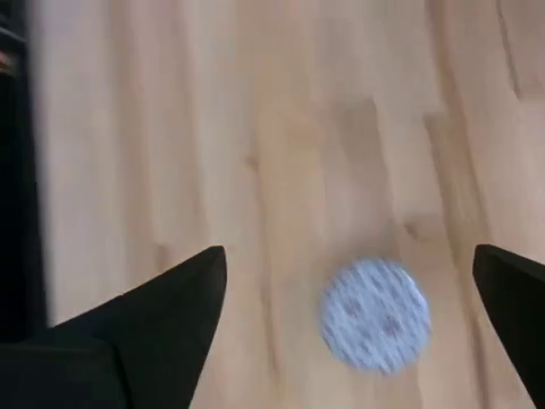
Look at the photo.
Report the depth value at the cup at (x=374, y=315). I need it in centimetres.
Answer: Close to 21.1 centimetres.
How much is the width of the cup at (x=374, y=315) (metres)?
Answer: That'd be about 0.062 metres.
